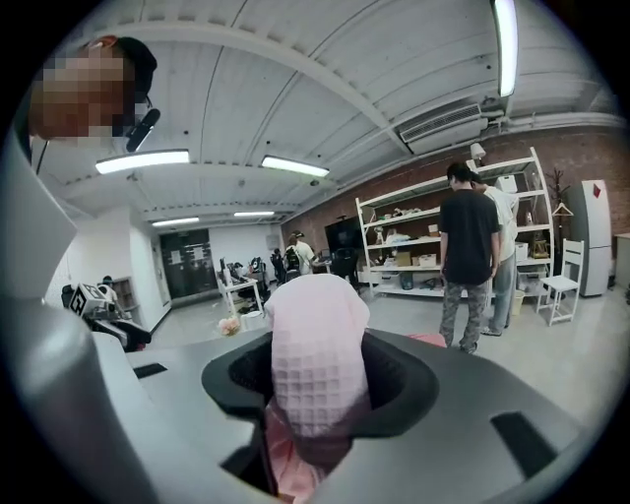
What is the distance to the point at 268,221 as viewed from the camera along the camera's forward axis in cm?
615.1

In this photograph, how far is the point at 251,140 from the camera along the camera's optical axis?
1.86 m

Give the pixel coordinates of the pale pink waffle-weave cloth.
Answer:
[316,324]

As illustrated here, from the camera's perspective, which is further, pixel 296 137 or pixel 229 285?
pixel 229 285

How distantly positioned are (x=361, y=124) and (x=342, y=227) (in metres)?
2.33

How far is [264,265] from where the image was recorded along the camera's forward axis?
3466 millimetres

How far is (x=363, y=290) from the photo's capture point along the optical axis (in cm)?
349.8

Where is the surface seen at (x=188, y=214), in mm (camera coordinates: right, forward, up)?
(-3695, 3344, 1170)

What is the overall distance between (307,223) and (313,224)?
363 millimetres

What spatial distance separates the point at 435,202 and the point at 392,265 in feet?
4.90

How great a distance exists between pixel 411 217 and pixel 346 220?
1613 millimetres

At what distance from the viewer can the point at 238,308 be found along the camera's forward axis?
3.25 metres

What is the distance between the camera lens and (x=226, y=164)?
7.396 feet

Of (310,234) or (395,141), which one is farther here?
(310,234)

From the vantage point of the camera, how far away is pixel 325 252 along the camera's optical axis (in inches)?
176.69

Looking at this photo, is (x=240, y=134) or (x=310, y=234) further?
(x=310, y=234)

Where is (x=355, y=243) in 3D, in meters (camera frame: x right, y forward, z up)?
(0.915, 3.548, 0.281)

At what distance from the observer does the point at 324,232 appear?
488.4cm
